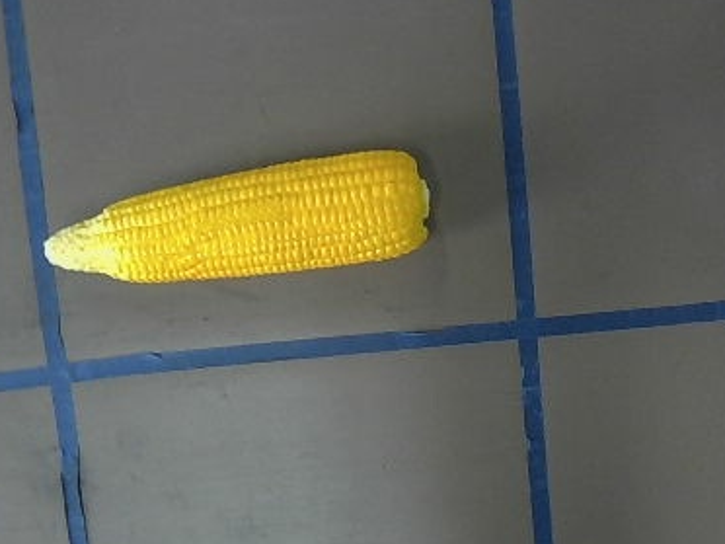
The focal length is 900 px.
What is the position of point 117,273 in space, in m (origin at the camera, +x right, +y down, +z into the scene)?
(-0.115, 0.001, 0.428)

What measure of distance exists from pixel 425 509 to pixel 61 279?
21.8cm

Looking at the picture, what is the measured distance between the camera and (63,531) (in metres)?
0.458

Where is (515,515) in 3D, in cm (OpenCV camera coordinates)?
(7.9, 12.5, 45.4)

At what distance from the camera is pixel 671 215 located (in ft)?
1.480

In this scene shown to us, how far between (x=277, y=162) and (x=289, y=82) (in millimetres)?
39

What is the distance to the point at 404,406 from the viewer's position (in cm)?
45.4

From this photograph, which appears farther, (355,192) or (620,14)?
(620,14)

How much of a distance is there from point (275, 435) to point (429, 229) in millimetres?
131

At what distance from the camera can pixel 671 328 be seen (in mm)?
451

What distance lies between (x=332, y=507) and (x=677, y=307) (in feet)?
0.666

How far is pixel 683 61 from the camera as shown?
0.450 metres

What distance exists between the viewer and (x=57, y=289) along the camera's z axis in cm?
45.7

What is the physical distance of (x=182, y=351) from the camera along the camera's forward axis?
45.6cm

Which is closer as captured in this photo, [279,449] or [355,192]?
[355,192]

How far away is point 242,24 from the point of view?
454 mm

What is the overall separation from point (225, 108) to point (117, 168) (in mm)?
61

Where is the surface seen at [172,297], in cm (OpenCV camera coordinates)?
(-9.5, 1.3, 45.7)

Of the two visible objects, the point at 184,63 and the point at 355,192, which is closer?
the point at 355,192

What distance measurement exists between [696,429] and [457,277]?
0.146 m

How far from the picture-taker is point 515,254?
1.485 feet
